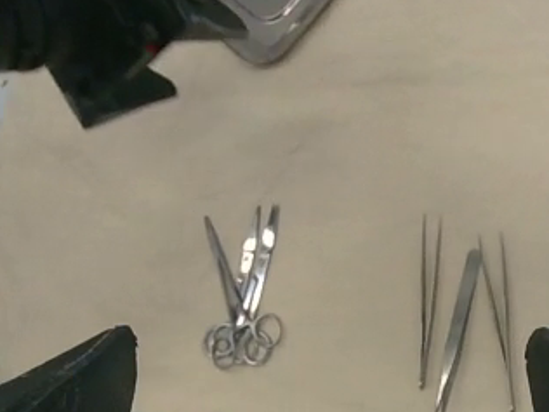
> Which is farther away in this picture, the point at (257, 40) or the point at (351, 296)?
The point at (257, 40)
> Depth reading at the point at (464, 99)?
53 cm
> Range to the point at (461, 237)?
50 cm
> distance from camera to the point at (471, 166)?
51 cm
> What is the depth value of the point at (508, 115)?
51 cm
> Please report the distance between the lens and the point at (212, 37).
48 cm
